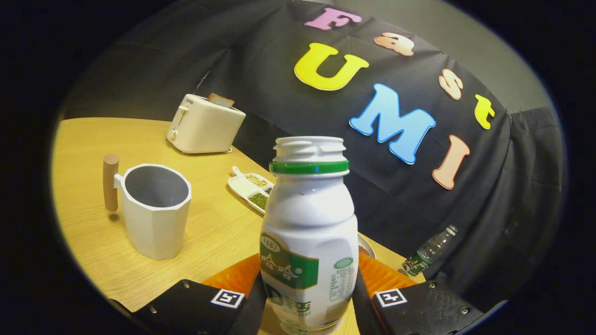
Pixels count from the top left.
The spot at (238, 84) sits 35 in from the camera.
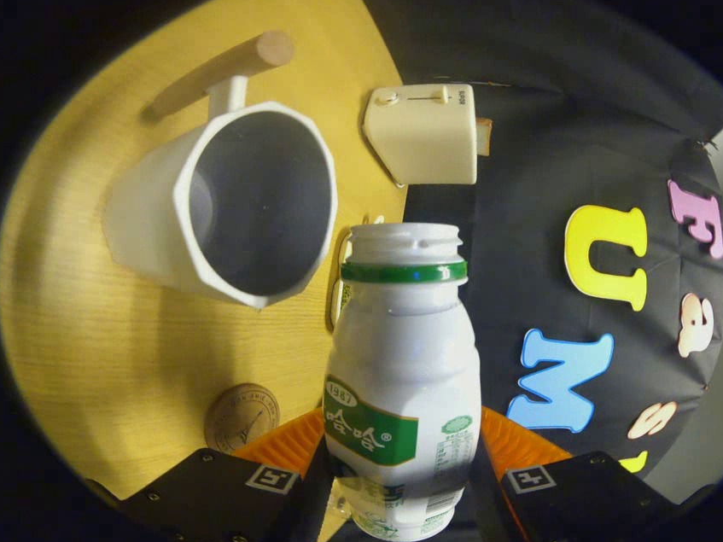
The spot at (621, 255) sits 23 in from the camera.
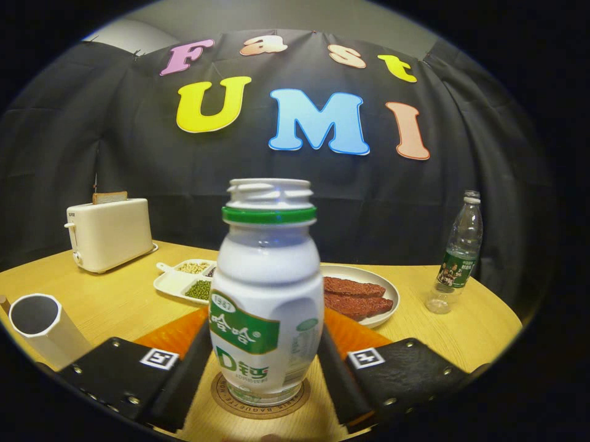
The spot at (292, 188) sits 3 in from the camera.
